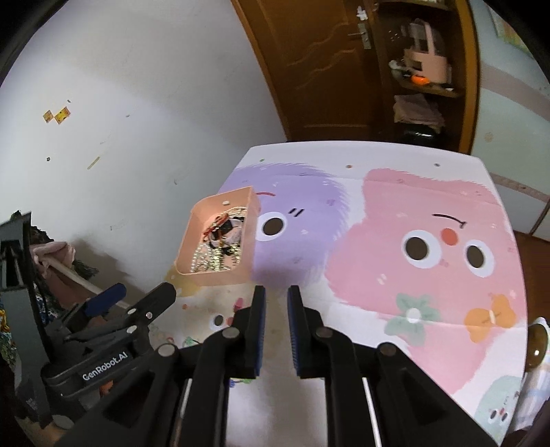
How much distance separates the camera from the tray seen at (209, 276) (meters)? That's 0.310 m.
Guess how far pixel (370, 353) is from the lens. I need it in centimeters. That's 6.7 cm.
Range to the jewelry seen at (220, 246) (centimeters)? The camera is 34.4 cm from the jewelry seen at (220, 246).
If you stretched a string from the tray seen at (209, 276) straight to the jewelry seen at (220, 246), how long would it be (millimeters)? Looks like 58 mm.
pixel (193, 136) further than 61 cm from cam yes
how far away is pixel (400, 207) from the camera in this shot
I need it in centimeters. It's roughly 31.7 cm from the lens.
